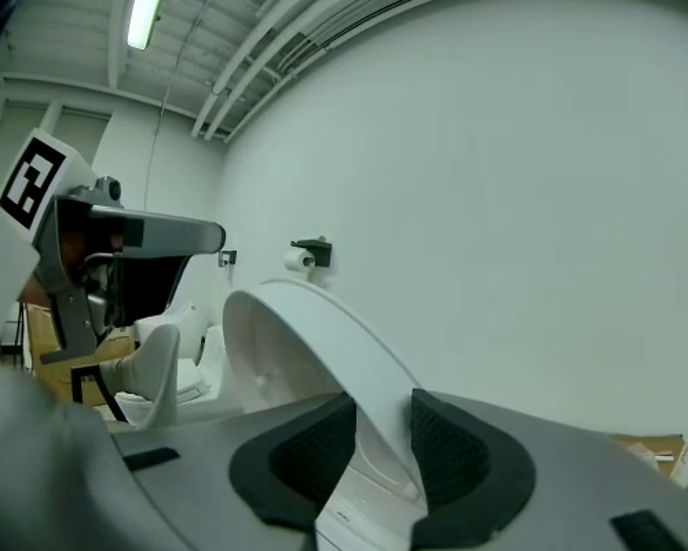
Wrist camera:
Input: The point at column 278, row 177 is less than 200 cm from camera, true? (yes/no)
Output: Yes.
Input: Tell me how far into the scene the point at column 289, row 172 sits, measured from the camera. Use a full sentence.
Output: From where the picture was taken, the point at column 289, row 172 is about 116 cm away.
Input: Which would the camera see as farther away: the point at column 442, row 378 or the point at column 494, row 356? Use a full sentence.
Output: In terms of distance to the camera, between the point at column 442, row 378 and the point at column 494, row 356 the larger belongs to the point at column 442, row 378.
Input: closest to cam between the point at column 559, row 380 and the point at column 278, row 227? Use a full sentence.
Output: Of the point at column 278, row 227 and the point at column 559, row 380, the one nearer the lens is the point at column 559, row 380.
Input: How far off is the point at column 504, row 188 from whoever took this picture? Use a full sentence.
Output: From the lens, the point at column 504, row 188 is about 43 cm away.
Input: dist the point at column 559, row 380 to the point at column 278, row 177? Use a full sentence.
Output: distance from the point at column 559, row 380 to the point at column 278, row 177 is roughly 158 cm
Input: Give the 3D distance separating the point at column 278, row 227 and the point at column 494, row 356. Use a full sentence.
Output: The straight-line distance between the point at column 278, row 227 and the point at column 494, row 356 is 117 cm.
